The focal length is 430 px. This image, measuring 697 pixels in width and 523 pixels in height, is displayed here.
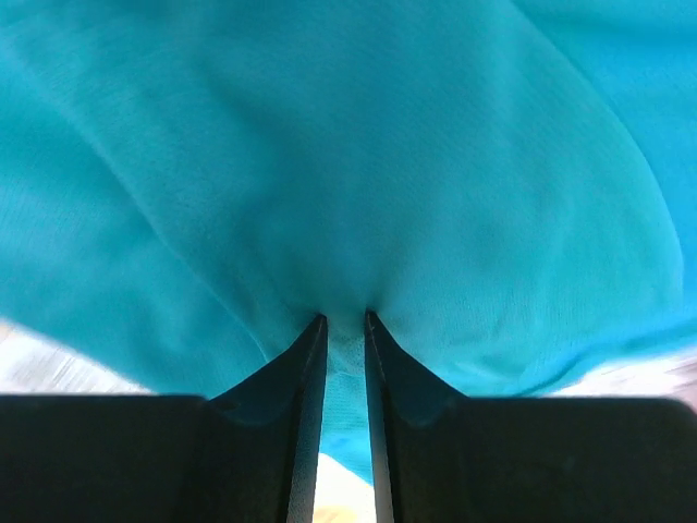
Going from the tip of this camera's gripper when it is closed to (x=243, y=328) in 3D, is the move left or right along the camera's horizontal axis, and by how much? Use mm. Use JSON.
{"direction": "left", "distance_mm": 36}

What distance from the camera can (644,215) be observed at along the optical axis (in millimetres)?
131

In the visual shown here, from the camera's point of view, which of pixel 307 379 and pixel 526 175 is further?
pixel 526 175

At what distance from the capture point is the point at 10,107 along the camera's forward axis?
10.7 centimetres

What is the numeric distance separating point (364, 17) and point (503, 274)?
9.0 cm

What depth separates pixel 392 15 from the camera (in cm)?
10.1

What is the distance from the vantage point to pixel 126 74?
10.6cm

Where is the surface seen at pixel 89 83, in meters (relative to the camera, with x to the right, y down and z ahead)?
(-0.065, -0.046, 0.106)

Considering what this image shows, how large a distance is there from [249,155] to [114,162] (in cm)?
3.7

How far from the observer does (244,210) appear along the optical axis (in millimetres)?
129

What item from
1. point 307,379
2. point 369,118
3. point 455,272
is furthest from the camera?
point 455,272

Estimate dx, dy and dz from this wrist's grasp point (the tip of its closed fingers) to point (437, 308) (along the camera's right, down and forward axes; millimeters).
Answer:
(32, -4, 0)

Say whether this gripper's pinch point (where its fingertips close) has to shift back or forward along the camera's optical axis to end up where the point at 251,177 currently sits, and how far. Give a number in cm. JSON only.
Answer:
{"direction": "back", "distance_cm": 2.6}

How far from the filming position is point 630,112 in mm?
118

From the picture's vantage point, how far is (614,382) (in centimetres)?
18.9

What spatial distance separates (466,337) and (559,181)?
6.3 centimetres

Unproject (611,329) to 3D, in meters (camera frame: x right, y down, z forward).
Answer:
(0.097, 0.023, 0.156)

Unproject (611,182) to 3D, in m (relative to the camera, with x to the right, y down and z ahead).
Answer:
(0.079, -0.025, 0.128)

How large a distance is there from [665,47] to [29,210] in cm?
17.7

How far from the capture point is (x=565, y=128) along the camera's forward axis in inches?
4.70

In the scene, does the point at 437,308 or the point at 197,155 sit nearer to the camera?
the point at 197,155

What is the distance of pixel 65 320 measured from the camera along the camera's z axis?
5.60 inches

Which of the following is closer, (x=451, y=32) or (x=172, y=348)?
(x=451, y=32)

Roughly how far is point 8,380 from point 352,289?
0.127m

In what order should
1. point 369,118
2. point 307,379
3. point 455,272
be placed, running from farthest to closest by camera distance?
point 455,272 → point 369,118 → point 307,379

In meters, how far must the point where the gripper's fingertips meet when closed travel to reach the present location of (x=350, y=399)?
0.042

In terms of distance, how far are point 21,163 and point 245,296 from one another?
0.238 feet
